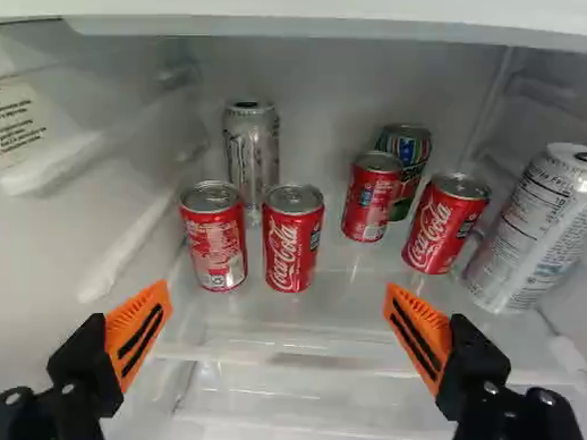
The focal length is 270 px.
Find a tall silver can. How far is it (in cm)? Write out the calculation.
Location: (252, 150)
Edge pixels: (227, 162), (278, 162)
Apparent size = 278 - 227 = 51 px
Actual size ~ 5.8 cm
Distance = focal length * actual size / apparent size = 270 * 5.8 / 51 = 30.7 cm
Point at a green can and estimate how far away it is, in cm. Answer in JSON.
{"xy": [406, 163], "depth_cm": 32.4}
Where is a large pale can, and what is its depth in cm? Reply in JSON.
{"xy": [549, 229], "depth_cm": 20.2}
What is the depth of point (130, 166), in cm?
22.3
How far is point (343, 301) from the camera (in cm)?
28.4
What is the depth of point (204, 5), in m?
0.095
